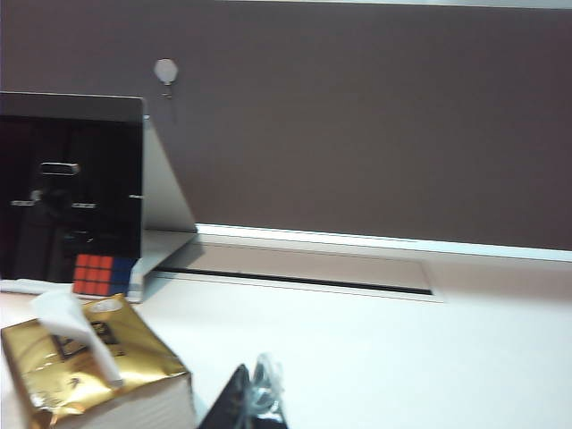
Tell me the distance between the camera and pixel x=121, y=87. A rough figure will do. About 59 centimetres.
Let me know the depth of pixel x=239, y=255. A rough figure will do. About 60 centimetres.
Between pixel x=483, y=319 and pixel x=239, y=255, what's the distance? A rough figure will do. About 33 centimetres.
In this picture, how far from the camera is pixel x=277, y=260? A rough figure will do. About 59 centimetres.
i need the depth for the tissue box at x=90, y=370
A rough figure will do. About 27 centimetres.
Please give distance of pixel x=121, y=87 from the tissue box at x=90, y=370. A rough figure will do. About 44 centimetres.
